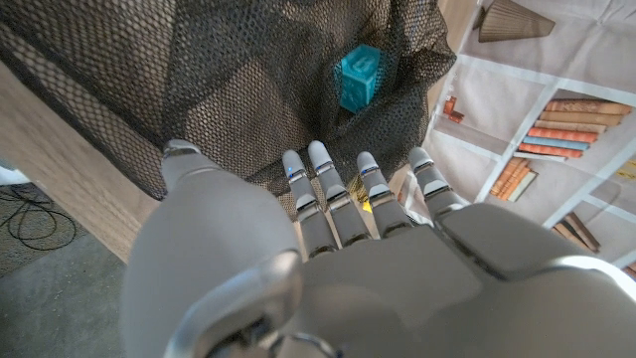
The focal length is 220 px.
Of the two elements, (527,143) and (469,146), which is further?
(469,146)

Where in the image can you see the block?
(358, 74)

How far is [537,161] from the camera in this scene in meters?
0.540

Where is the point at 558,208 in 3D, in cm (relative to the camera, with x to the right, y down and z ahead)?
(61.9, 5.5, 55.8)

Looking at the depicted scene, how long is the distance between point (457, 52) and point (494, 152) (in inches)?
10.33

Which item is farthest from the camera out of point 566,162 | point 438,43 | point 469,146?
point 469,146

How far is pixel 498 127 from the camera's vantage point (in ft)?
1.841

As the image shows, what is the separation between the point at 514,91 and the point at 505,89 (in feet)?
0.061

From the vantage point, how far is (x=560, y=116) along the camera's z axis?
47.2 centimetres

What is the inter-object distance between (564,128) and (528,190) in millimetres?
166

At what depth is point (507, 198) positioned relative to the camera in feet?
2.071

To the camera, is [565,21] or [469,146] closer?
[565,21]

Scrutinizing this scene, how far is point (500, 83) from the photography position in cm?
51.6

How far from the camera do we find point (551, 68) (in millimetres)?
447

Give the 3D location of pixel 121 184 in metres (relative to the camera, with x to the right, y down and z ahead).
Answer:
(-0.140, 0.000, 0.162)

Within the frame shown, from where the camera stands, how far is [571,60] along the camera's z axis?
423 millimetres

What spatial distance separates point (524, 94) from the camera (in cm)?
49.6

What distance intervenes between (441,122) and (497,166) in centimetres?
18.1
